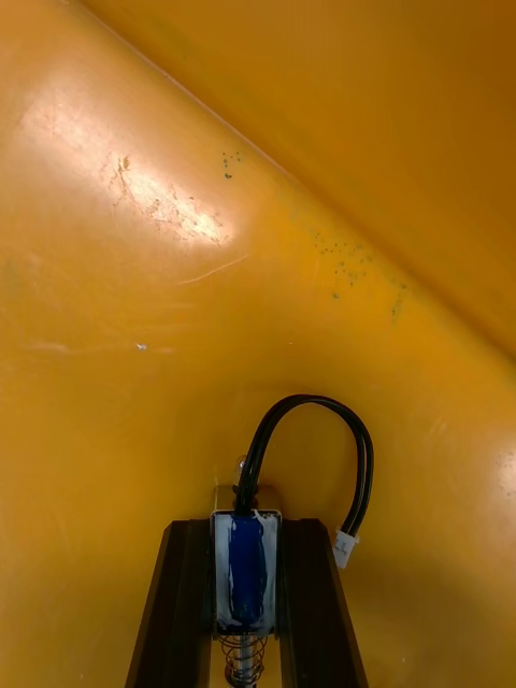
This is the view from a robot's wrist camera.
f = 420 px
how far the point at (154, 219) from the point at (89, 86)
Give it in centimetres. about 3.4 cm
Depth reading at the point at (89, 86), in centimetres? about 9.7 cm
For this image, determine the depth of the point at (85, 321). Give it in centimetres. about 9.9 cm
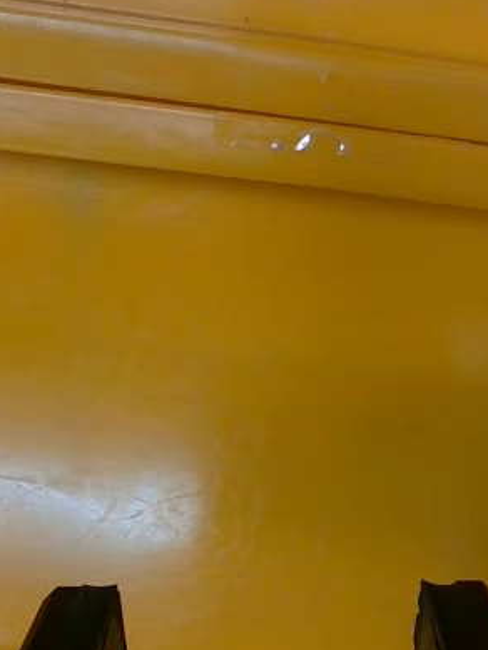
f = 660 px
how far the point at (213, 64) from the point at (223, 490)
Give it in centimetres. about 17.1 cm
Depth reading at the point at (288, 443), in centimetres? about 25.5 cm
For this image, determine the depth of the point at (213, 64). Give it in centimetres. about 14.6 cm
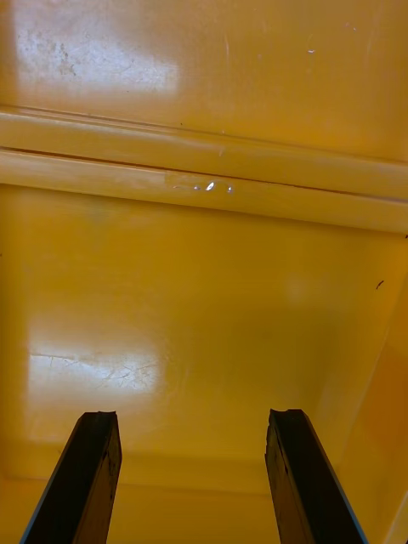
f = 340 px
how far the point at (192, 354) from the point at (282, 348)
Give it in centimetres. about 7.0 cm
Depth reading at the point at (70, 411), in centimetres? about 27.4 cm
For this image, determine the depth of the point at (192, 354). Give it in centimetres. about 25.8 cm
